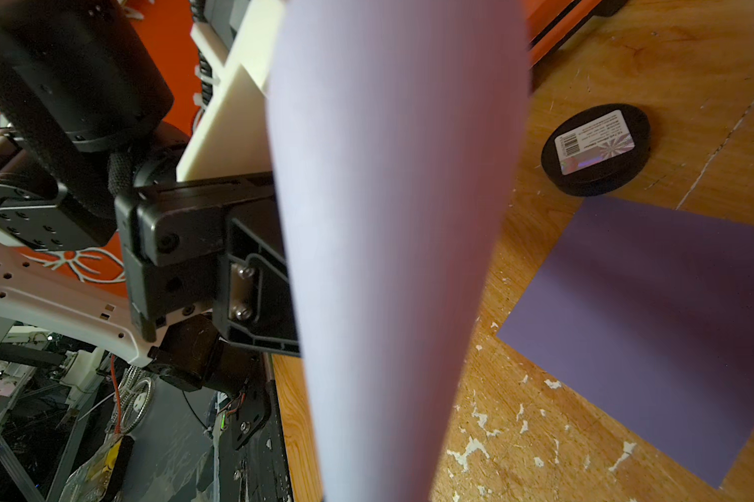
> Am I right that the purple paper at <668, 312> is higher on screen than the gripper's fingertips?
yes
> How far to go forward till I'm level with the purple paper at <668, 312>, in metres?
0.122 m
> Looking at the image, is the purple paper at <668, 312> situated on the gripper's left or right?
right
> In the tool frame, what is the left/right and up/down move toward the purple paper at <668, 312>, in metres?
right 0.196 m; down 0.048 m
